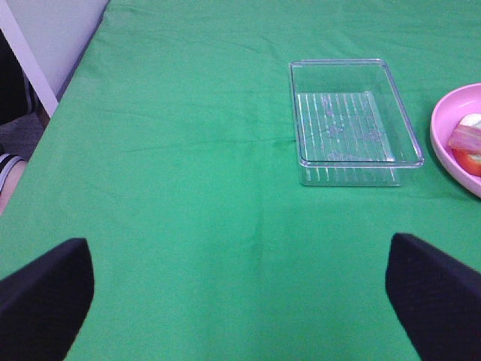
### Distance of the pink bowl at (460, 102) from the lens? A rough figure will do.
Maybe 504 millimetres.

